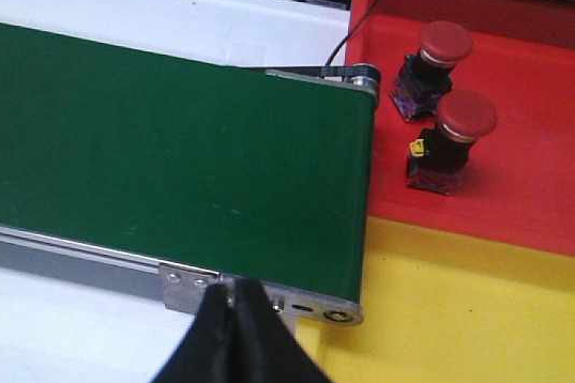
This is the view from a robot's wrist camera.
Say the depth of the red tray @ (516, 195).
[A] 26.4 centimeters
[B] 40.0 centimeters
[B]

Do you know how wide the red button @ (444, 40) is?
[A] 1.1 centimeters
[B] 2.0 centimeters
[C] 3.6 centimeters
[C]

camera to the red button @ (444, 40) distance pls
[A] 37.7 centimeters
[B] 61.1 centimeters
[A]

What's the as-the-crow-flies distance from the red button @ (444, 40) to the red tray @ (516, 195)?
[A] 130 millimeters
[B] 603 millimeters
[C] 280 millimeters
[A]

